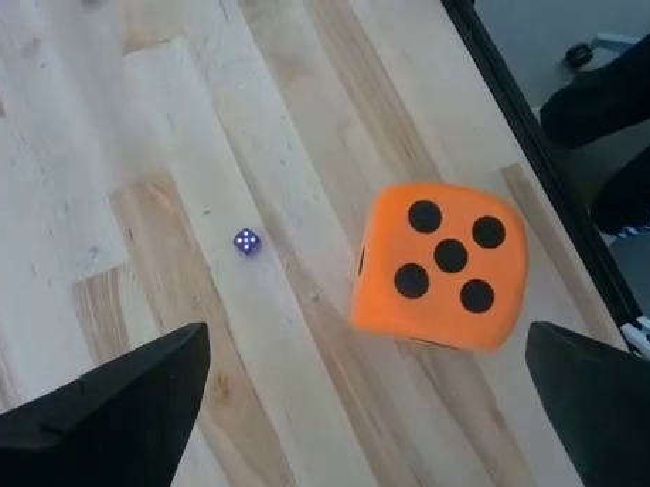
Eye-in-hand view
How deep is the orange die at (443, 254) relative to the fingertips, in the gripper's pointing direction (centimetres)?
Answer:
11.3 cm
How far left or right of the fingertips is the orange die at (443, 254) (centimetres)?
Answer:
right by 4.5 cm
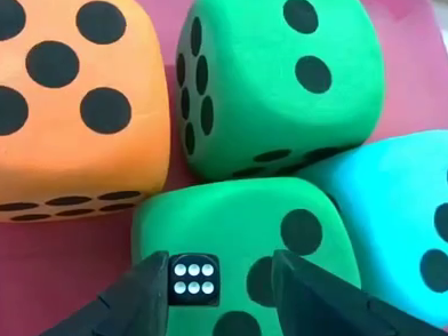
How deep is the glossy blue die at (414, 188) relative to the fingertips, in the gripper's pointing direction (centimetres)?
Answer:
4.8 cm
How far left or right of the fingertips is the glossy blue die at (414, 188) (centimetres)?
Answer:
right by 8.2 cm
